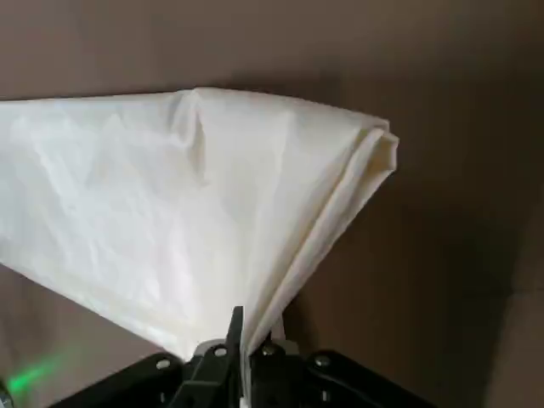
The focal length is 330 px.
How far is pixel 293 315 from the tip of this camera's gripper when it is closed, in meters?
0.086

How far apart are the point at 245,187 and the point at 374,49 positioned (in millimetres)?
106

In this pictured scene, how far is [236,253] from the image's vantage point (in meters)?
0.232

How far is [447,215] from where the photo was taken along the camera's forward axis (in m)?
0.165

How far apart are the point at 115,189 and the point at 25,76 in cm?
17.4

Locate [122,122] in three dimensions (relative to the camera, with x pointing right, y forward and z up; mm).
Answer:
(-119, 260, 66)

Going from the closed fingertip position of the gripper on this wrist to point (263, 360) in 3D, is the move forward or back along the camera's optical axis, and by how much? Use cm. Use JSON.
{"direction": "back", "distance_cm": 5.1}

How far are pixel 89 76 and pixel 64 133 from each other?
2.53 inches

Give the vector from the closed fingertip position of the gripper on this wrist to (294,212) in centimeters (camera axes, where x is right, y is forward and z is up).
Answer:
(1.8, -1.3, 5.1)

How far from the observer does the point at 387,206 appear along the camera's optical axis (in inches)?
7.09

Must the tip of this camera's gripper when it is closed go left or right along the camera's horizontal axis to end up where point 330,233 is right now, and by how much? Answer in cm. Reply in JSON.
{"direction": "right", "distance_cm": 3.1}

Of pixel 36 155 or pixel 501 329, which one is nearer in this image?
pixel 501 329

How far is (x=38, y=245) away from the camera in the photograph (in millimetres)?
406

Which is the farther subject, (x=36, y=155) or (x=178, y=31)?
(x=36, y=155)

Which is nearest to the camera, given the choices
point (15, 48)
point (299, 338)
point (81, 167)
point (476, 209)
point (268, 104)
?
point (476, 209)

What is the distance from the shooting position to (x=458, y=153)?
15.6 centimetres

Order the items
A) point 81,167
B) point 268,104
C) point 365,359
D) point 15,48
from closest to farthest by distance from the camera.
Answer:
point 268,104
point 365,359
point 81,167
point 15,48

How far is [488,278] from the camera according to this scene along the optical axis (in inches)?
6.40

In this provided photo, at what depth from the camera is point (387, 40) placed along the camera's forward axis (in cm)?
15.9

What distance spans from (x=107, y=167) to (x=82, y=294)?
175mm

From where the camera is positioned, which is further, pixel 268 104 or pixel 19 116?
pixel 19 116

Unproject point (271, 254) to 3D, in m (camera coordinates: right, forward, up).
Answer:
(-0.001, 0.140, -0.021)

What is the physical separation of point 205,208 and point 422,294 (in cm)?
15.2

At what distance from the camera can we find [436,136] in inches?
6.25

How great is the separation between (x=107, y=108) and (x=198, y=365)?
0.237 m

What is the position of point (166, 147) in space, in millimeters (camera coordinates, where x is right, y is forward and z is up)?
(-78, 241, 43)

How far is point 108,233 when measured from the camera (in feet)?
1.047
